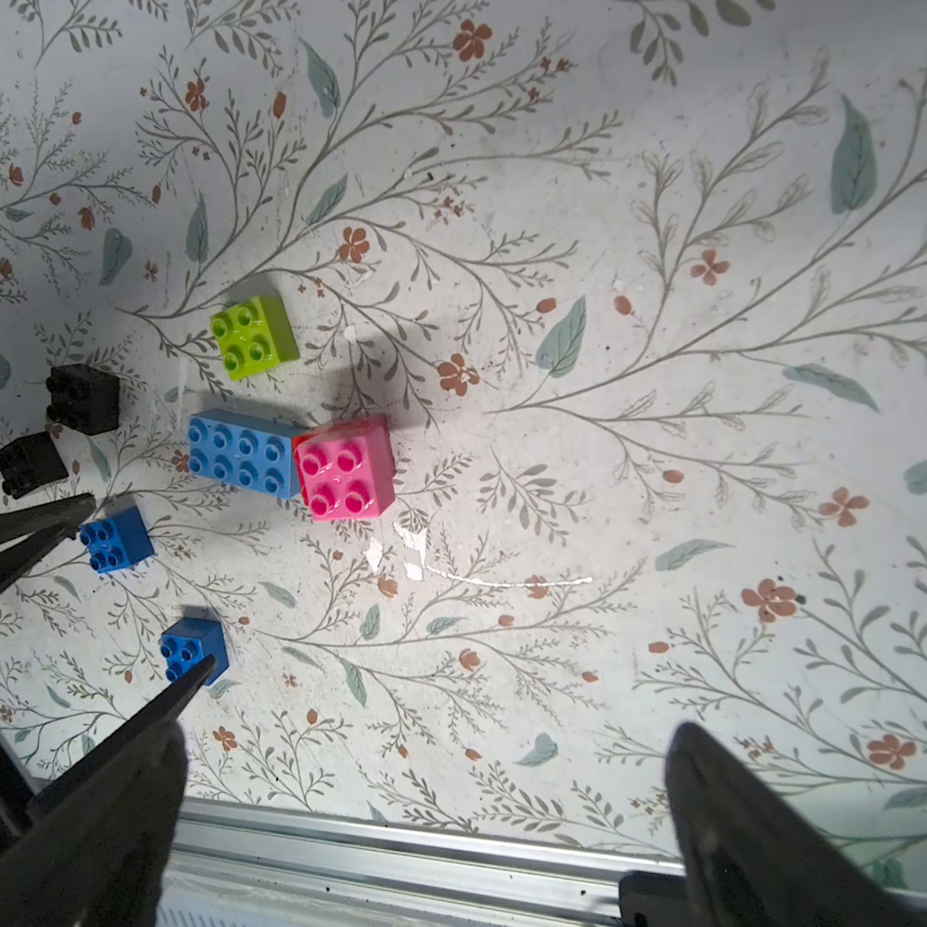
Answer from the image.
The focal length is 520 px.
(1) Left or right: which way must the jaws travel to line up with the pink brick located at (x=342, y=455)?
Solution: left
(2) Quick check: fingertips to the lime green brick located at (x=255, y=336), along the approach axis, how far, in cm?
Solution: ~18.8 cm
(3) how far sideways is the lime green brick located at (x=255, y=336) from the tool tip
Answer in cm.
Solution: 8.9 cm left
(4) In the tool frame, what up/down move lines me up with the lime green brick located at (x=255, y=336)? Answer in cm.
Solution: 2.2 cm up
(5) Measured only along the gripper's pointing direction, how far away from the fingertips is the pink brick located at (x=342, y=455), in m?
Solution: ~0.122 m
